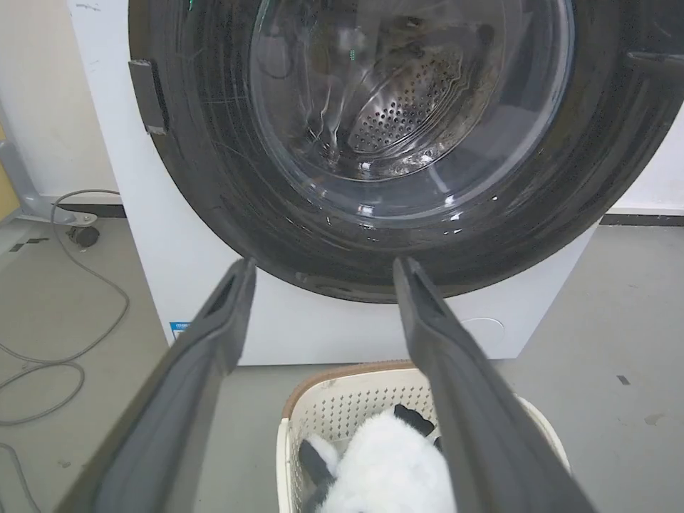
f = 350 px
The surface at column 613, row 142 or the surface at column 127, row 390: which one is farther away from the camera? The surface at column 127, row 390.
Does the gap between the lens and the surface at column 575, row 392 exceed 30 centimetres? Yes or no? Yes.
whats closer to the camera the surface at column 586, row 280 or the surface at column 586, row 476 The surface at column 586, row 476.
